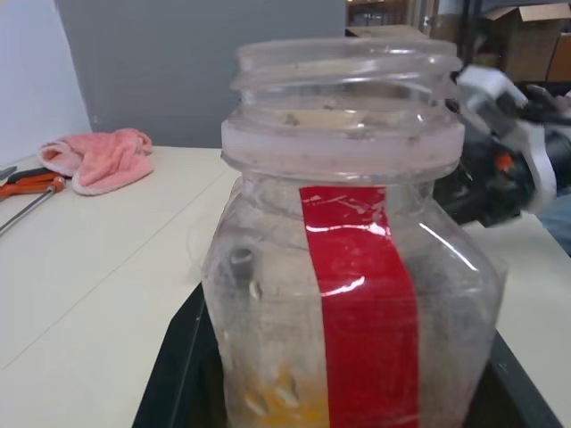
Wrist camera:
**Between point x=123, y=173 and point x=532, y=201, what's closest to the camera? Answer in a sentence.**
It's point x=532, y=201.

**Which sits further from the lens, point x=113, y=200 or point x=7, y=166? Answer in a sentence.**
Point x=7, y=166 is deeper.

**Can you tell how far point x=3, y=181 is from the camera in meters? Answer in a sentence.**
It's roughly 0.523m from the lens.

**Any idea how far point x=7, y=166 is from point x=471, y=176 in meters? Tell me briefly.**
Straight line: 0.719m.

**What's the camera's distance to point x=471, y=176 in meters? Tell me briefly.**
0.250m or so.

